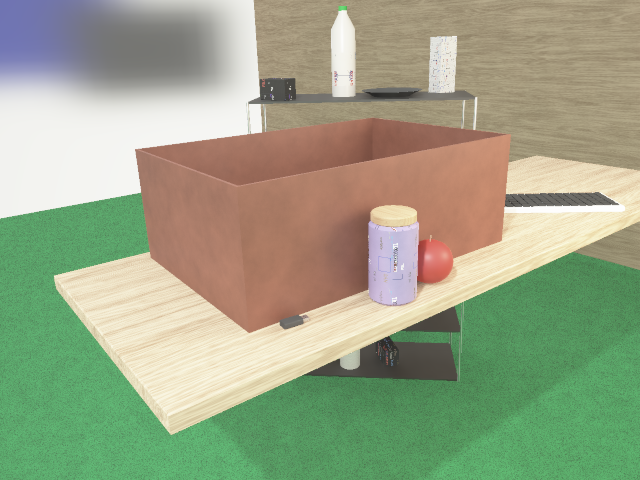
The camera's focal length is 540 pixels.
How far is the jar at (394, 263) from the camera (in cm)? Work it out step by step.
Actual size ≈ 15.7 cm
Endpoints: (394, 205), (394, 305)
Apparent size = 305 - 205 = 100 px
Depth = focal length × actual size / apparent size = 540 × 15.7 / 100 = 84.8 cm
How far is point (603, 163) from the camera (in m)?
3.24
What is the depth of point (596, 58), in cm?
313.3
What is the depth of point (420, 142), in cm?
124.5
